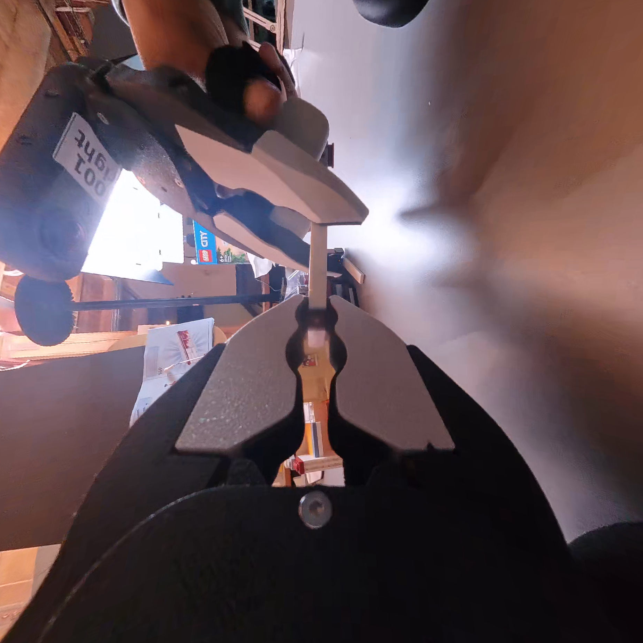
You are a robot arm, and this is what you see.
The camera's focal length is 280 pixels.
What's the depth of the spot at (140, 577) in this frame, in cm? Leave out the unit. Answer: 4.2
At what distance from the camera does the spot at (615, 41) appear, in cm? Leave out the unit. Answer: 6.7
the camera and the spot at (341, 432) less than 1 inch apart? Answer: no
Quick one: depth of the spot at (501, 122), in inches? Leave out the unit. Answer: 3.8
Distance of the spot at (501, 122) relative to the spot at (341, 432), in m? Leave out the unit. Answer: 0.116
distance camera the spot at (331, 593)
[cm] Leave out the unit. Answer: 4.1
